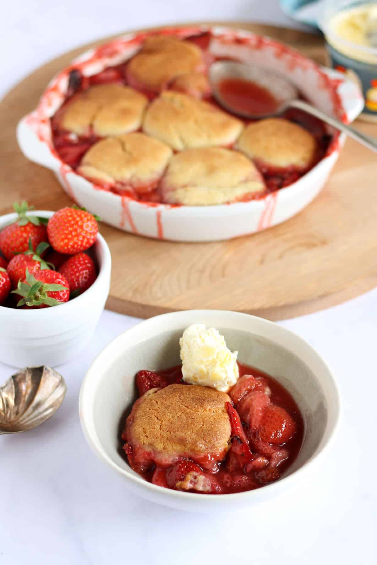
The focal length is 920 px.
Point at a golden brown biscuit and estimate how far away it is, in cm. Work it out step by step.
Pixel: (179, 425)
Edges: (124, 430), (228, 419)
Size in the image = √((228 - 124)² + (430 - 419)²) = 105 px
Physical size ≈ 6.2 cm
Distance = focal length × physical size / size in the image = 920 × 6.2 / 105 = 54.3 cm
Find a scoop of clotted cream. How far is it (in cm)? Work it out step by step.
Pixel: (207, 359)
Edges: (186, 328), (228, 389)
Size in the image = √((228 - 186)² + (389 - 328)²) = 74 px
Physical size ≈ 4.6 cm
Distance = focal length × physical size / size in the image = 920 × 4.6 / 74 = 57.2 cm
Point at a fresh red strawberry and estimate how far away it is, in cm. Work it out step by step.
Pixel: (42, 290)
Edges: (12, 292), (68, 285)
Size in the image = √((68 - 12)² + (292 - 285)²) = 56 px
Physical size ≈ 3.5 cm
Distance = focal length × physical size / size in the image = 920 × 3.5 / 56 = 57.5 cm
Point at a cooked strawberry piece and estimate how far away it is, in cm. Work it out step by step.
Pixel: (191, 478)
Edges: (167, 471), (222, 488)
Size in the image = √((222 - 167)² + (488 - 471)²) = 58 px
Physical size ≈ 3.3 cm
Distance = focal length × physical size / size in the image = 920 × 3.3 / 58 = 52.3 cm
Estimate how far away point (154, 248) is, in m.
0.739
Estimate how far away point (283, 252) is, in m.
0.734
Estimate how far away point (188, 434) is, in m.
0.535
